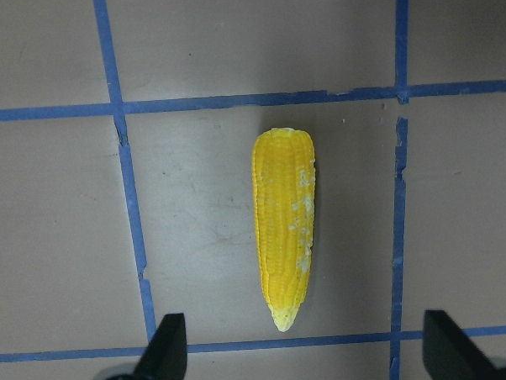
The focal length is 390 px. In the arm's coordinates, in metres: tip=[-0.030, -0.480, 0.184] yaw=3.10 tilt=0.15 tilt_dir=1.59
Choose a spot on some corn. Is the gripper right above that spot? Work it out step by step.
Corn: at (282, 154)
Spot straight below the gripper: (285, 207)
Error right in the picture ≈ -0.002 m
Error up in the picture ≈ 0.042 m
Picture right, in the arm's axes = (cos(yaw), sin(yaw)) = (cos(3.10), sin(3.10)) = (-0.999, 0.042)
Picture up, in the arm's axes = (-sin(yaw), cos(yaw)) = (-0.042, -0.999)
Move = error right × picture right + error up × picture up = -0.002 × (-0.999, 0.042) + 0.042 × (-0.042, -0.999) = (0.000, -0.042) m
Goal = tip + move = (-0.030, -0.480) + (0.000, -0.042) = (-0.030, -0.522) m
Distance to move = √(0.000² + (-0.042)²) = 0.042 m
Lined up (within 0.02 m)? 0.042 ≥ 0.02, so no
